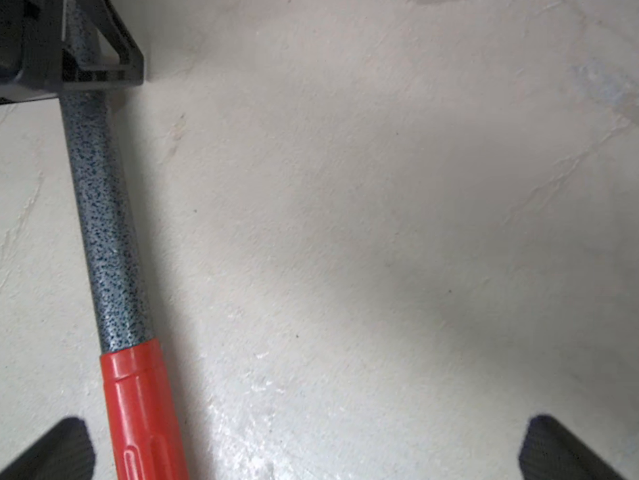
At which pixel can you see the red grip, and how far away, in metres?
(148,455), 0.195 metres

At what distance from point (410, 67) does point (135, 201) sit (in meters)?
0.146

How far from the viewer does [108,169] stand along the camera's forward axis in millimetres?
206

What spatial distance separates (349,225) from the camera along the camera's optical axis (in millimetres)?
206

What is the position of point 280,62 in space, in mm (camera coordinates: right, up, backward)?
(-19, 81, -215)

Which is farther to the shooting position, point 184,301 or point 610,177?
point 184,301

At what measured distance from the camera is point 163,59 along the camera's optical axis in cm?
22.5

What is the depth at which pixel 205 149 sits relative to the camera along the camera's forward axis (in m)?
0.219

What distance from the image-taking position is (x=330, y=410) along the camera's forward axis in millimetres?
204

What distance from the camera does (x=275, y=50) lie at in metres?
0.216

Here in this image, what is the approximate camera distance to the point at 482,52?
0.201 meters

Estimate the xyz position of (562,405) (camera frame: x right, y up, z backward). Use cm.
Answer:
(9.5, -5.9, -19.0)

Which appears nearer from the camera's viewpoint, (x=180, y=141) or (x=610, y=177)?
(x=610, y=177)

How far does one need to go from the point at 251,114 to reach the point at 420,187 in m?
0.086

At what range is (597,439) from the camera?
18.8cm

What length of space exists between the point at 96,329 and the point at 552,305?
194 mm

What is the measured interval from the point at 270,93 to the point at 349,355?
4.66 inches
